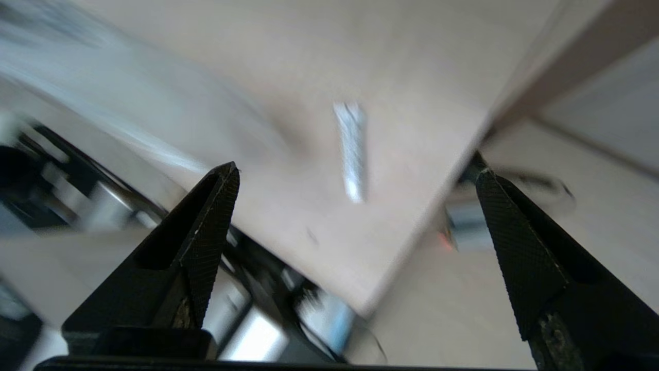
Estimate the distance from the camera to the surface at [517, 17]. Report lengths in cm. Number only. 24
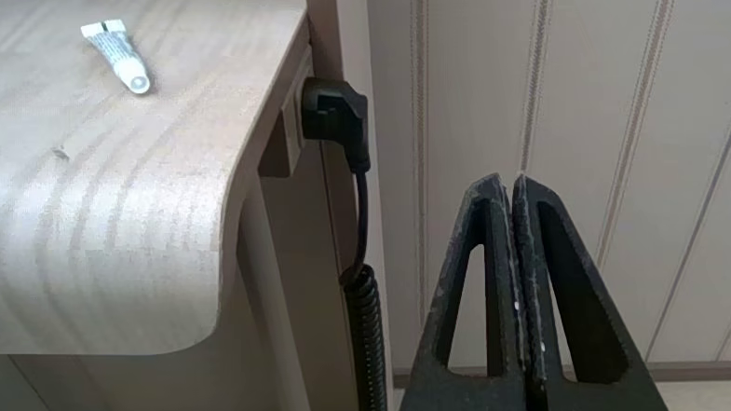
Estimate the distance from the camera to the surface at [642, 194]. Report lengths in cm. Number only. 74
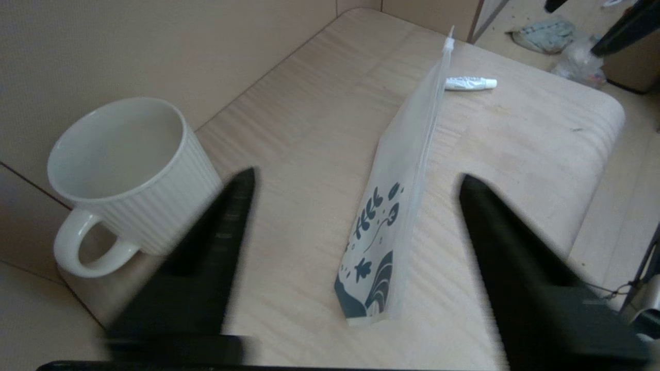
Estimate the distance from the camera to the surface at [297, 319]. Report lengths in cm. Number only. 25
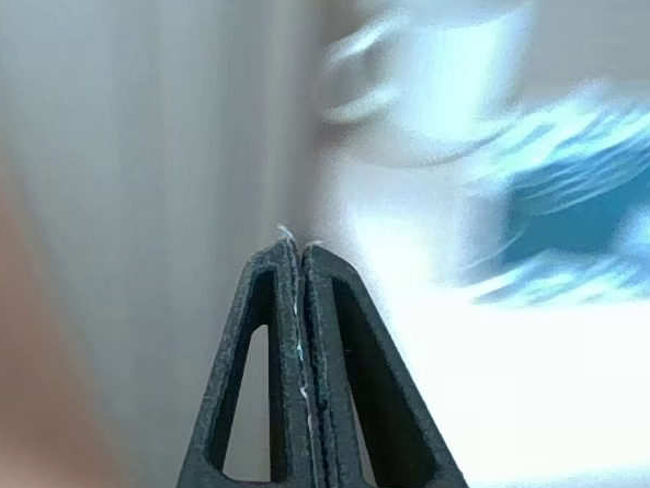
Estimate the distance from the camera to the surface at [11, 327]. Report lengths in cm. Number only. 56
